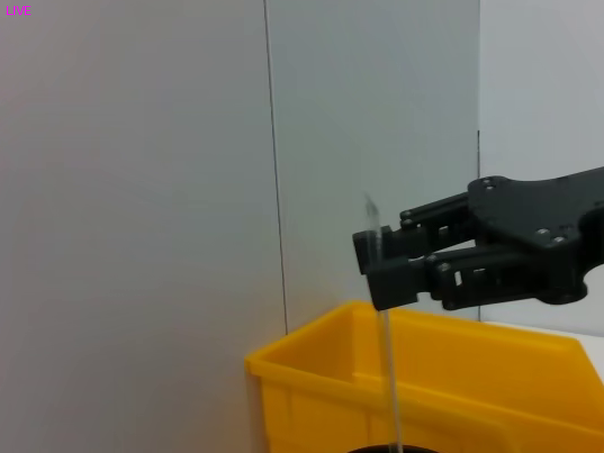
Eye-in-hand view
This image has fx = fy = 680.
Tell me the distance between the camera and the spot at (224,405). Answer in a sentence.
It's roughly 45.2 cm from the lens.
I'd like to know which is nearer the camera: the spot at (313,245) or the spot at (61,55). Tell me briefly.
Closer: the spot at (61,55)
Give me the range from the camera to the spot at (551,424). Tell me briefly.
Around 48.0 cm.
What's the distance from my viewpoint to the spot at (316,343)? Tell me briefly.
Roughly 52.0 cm from the viewpoint.
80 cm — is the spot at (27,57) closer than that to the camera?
yes
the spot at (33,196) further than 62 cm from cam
no
